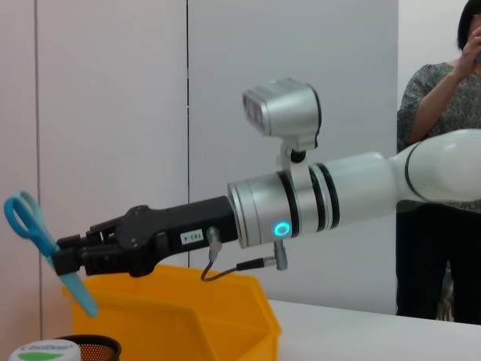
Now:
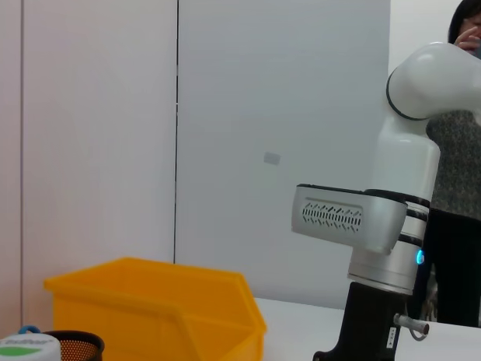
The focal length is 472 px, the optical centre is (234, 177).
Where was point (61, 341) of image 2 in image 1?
[81, 346]
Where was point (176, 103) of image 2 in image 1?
[187, 106]
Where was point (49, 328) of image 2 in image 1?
[69, 333]
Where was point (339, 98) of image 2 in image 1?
[348, 99]
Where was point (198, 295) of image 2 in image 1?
[213, 298]
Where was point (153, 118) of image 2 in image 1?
[164, 124]
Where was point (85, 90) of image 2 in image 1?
[98, 99]
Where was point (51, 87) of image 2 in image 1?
[65, 97]
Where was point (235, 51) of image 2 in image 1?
[243, 56]
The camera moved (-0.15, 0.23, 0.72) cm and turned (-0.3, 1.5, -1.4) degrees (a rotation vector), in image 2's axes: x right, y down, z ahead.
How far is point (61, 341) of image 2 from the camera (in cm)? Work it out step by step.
Same point in image 1: (81, 346)
Lens distortion: small
Without the rotation = (81, 346) rotated by (0.3, -1.5, 1.4) degrees = (63, 341)
Disparity in x = 63 - 61 = 2 px, too small to triangulate
Estimated depth ~ 43.0 cm
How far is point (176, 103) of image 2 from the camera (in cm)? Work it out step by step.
Same point in image 1: (187, 106)
Lens distortion: small
Without the rotation = (187, 106) rotated by (0.3, -1.5, 1.4) degrees = (176, 102)
Disparity in y = 102 - 103 = -1 px, too small to triangulate
Estimated depth ~ 96.0 cm
